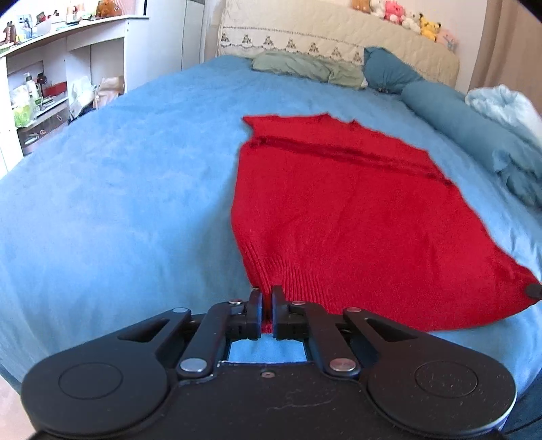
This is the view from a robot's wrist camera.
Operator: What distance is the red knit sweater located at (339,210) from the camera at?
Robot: 29.4 cm
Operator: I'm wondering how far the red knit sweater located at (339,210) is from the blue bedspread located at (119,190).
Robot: 26.9 cm
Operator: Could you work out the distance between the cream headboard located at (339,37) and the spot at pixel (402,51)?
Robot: 46.7 cm
